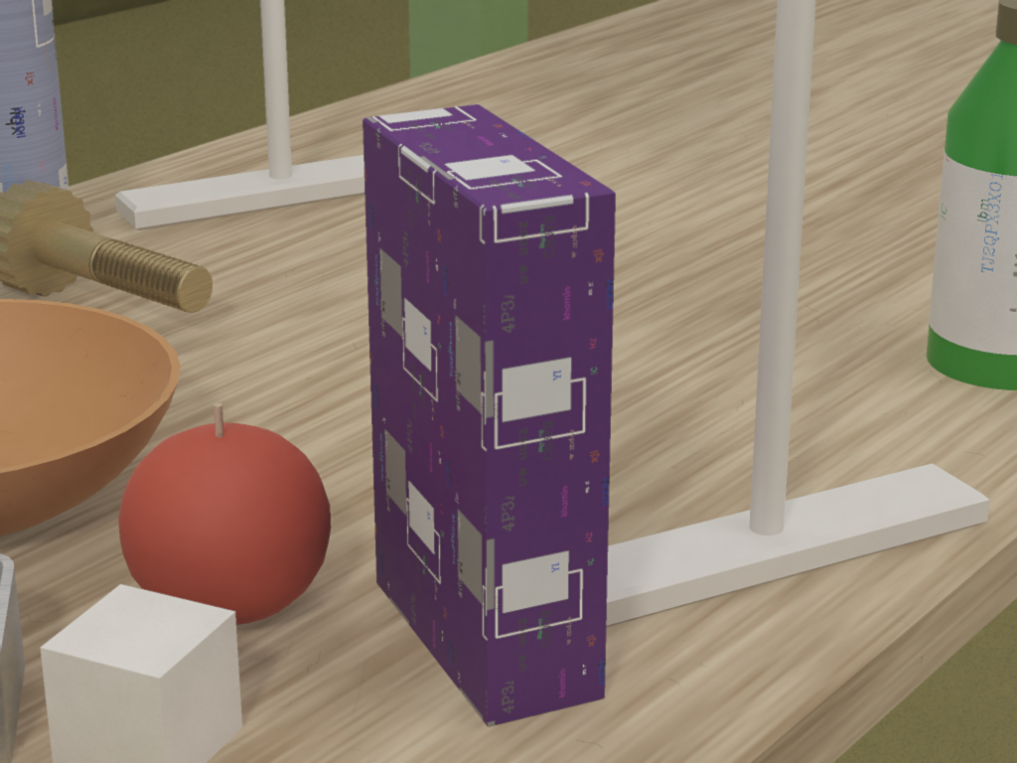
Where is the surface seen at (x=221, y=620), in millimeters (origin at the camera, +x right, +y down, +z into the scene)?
(-78, 65, 549)

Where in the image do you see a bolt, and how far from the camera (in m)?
(70, 248), 0.849 m

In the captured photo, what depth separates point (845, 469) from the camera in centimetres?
72.0

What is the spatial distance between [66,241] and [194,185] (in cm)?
14.0

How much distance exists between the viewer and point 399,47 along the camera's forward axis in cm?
435.7

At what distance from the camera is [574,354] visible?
0.533 metres

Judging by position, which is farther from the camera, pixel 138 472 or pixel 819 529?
pixel 819 529

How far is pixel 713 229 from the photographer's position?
37.71 inches

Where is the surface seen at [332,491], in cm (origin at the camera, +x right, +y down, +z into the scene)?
(-6.2, 3.8, 70.4)

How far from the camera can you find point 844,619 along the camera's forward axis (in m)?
0.623

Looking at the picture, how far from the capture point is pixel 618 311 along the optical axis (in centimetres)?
86.1

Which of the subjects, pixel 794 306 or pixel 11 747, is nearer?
pixel 11 747

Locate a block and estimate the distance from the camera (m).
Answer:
(143,682), 0.524 m

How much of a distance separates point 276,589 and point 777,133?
0.201 meters

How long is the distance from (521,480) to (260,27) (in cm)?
410.5

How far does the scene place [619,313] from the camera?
859 millimetres

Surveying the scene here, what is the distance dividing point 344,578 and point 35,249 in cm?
28.9

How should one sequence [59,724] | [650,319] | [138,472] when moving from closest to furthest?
1. [59,724]
2. [138,472]
3. [650,319]

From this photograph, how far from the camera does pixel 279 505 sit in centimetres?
59.3
